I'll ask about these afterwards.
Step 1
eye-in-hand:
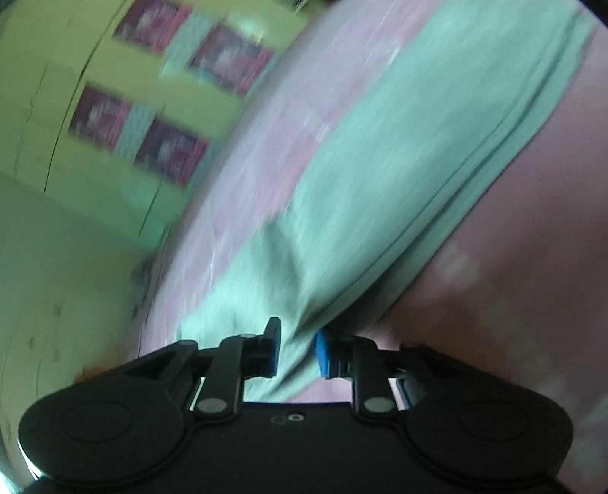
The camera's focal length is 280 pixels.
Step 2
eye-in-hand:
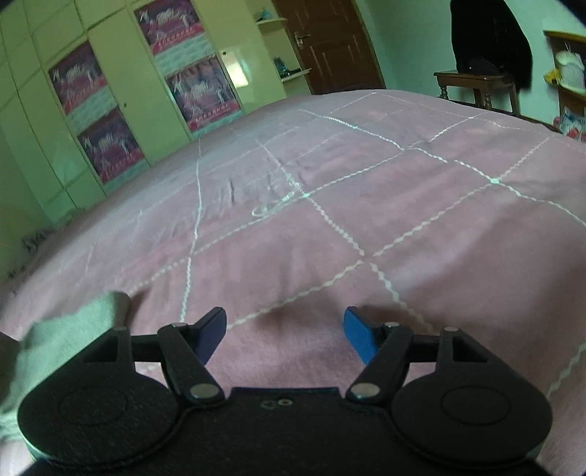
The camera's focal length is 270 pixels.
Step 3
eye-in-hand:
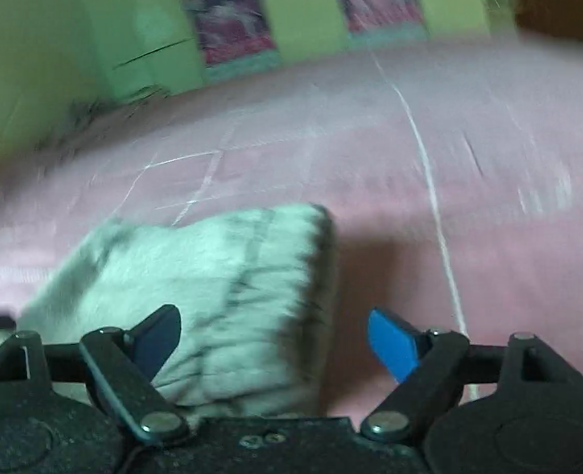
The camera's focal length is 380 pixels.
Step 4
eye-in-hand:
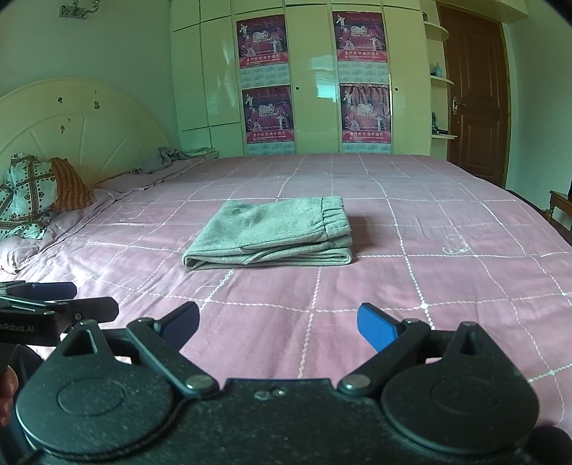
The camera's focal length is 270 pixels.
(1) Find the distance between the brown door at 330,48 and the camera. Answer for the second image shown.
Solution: Roughly 1.94 meters from the viewpoint.
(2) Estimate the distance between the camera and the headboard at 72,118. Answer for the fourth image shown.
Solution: Depth: 0.89 meters.
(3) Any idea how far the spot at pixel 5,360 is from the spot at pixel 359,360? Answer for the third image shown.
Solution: ~0.19 meters
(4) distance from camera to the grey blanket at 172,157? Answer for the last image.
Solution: It's roughly 1.43 meters from the lens.
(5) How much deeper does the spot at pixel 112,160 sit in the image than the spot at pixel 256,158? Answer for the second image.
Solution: Roughly 1.03 meters.
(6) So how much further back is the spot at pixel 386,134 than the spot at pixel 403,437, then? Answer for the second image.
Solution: The gap is 0.33 meters.
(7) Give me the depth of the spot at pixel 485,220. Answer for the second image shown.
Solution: 0.17 meters or so.
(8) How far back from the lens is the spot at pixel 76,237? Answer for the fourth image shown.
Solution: It's about 0.66 meters away.
